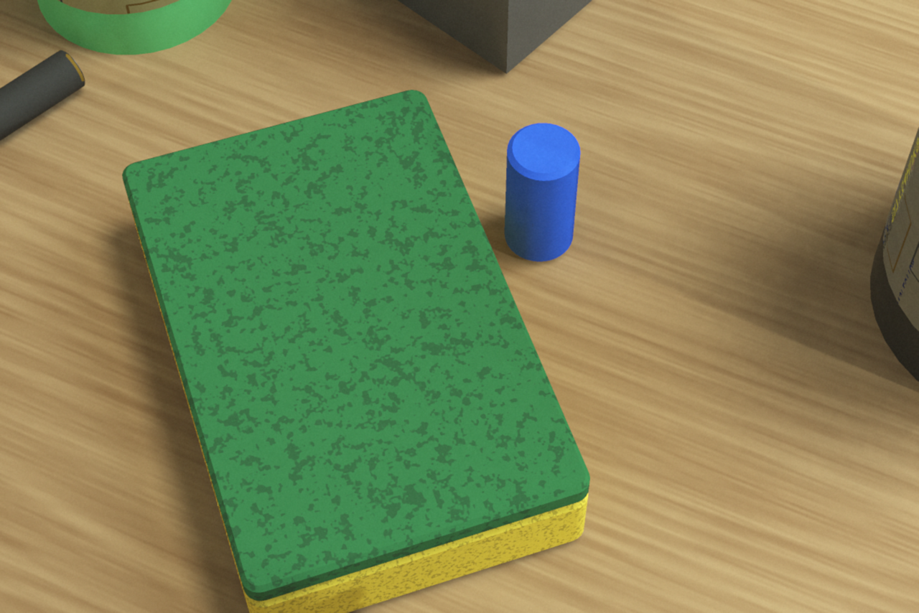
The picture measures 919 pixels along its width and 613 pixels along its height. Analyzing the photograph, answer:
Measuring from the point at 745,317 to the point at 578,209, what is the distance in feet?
0.157

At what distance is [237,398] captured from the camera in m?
0.349

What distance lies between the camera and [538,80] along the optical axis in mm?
428

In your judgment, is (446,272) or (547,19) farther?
(547,19)

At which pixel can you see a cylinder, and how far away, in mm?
(540, 191), 373 mm

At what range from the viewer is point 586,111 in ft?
1.385

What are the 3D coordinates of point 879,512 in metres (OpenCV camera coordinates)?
(0.089, 0.044, 0.361)

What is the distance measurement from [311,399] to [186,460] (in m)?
0.038

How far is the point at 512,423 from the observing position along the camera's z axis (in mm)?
345

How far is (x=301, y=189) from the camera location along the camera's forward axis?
37.8cm

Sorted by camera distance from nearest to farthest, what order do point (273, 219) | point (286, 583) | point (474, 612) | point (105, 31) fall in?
point (286, 583) → point (474, 612) → point (273, 219) → point (105, 31)

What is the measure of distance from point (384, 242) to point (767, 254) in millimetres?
93

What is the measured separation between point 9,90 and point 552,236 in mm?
137

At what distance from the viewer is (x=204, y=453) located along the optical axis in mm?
343

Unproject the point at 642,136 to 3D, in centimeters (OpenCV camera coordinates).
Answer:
(4.5, -4.2, 41.8)

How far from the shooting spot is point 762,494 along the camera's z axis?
0.364 metres

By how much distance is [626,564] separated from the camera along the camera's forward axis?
1.165 ft

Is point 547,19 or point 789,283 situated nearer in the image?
point 789,283
